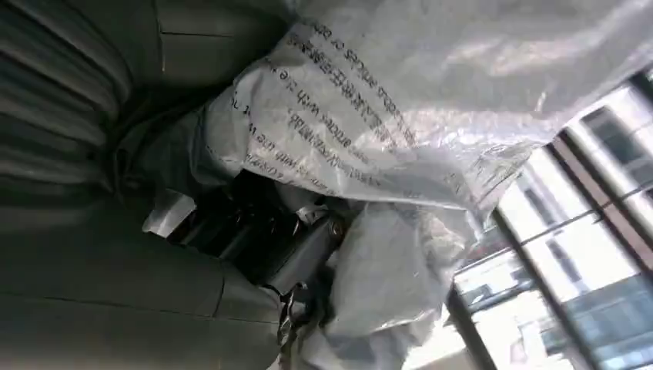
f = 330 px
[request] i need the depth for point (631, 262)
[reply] 93.0 in
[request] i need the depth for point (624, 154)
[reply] 99.5 in
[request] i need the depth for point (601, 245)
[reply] 96.7 in
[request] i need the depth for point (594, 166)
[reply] 102.2 in
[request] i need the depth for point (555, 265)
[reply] 100.7 in
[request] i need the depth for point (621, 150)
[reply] 100.0 in
